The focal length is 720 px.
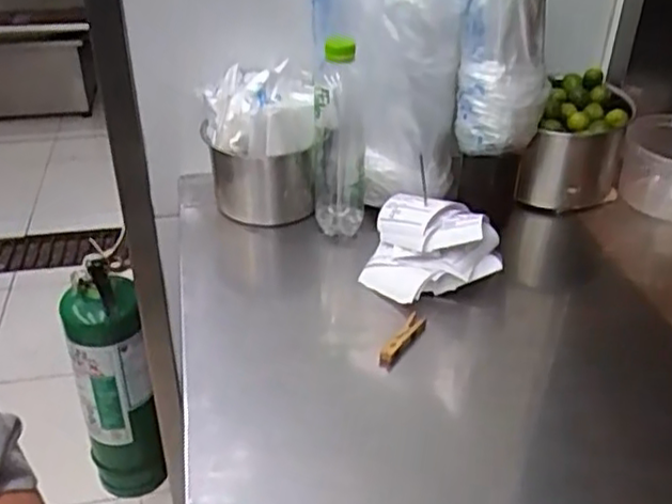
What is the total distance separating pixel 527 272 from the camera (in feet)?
3.041

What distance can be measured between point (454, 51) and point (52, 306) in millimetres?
1606

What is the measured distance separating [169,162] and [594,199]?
1.836 feet

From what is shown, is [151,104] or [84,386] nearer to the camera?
[151,104]

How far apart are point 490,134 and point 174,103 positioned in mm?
426

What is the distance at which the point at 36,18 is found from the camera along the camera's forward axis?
8.636ft

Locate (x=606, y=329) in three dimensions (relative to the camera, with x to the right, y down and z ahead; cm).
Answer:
(30.7, 8.8, 81.5)

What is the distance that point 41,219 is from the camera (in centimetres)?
233.2

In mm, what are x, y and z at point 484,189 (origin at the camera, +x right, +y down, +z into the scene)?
(181, -76, 878)

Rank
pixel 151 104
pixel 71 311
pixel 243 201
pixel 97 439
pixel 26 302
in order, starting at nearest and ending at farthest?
pixel 243 201, pixel 151 104, pixel 71 311, pixel 97 439, pixel 26 302

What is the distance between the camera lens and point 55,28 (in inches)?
102.45

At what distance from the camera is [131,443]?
123.1 centimetres

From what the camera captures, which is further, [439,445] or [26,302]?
[26,302]

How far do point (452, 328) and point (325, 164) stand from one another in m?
0.250

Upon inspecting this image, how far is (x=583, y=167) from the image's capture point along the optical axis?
888mm

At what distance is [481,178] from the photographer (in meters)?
0.856

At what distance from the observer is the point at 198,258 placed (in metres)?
0.893

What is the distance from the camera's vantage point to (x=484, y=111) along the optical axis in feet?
2.547

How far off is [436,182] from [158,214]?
0.387 m

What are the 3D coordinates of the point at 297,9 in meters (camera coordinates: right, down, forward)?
(-0.043, -0.271, 0.803)

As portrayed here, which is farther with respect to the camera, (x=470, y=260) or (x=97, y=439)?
(x=97, y=439)

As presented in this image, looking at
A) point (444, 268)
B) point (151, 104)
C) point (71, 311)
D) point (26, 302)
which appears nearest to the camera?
point (444, 268)

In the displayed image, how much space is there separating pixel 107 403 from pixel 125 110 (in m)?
0.518
